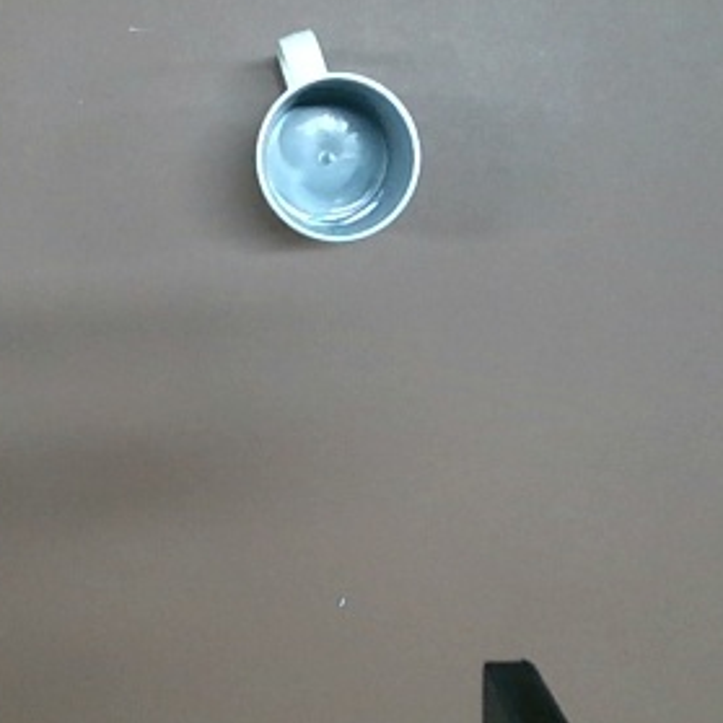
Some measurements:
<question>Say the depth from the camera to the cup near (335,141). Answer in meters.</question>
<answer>0.587 m</answer>
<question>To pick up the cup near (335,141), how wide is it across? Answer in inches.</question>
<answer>3.5 in</answer>
